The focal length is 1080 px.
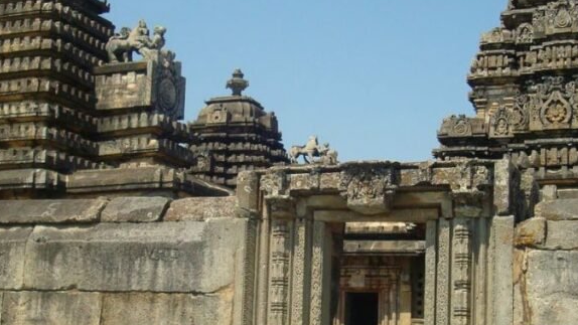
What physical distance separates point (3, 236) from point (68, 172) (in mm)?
6744

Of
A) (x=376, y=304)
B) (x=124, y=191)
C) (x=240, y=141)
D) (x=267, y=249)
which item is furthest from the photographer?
(x=240, y=141)

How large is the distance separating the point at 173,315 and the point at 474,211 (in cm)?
295

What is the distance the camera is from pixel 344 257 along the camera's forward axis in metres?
25.1

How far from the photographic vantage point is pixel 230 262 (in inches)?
388

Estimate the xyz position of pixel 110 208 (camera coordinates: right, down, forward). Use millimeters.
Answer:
(-1770, 458, 10653)

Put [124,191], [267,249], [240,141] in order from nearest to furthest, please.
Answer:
[267,249] < [124,191] < [240,141]

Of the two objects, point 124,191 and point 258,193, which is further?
point 124,191

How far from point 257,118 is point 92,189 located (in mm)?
18633

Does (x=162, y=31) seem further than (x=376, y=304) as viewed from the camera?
No

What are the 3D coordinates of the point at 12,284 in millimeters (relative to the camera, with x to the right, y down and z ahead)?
(-2731, 1203, 10637)

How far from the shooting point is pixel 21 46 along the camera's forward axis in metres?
18.6

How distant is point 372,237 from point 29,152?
10.3m

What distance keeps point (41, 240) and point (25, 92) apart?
26.1ft

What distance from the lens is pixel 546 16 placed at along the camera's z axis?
2723cm

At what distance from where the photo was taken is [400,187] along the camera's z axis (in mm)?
9332

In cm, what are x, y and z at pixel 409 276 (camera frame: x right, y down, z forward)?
(278, 263, 2513)

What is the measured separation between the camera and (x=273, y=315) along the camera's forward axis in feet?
31.8

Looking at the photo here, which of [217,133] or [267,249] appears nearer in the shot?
[267,249]

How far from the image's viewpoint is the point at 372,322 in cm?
2861

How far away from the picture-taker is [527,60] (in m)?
27.4

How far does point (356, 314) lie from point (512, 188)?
64.7 ft

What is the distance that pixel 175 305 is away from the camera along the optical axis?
32.9 feet
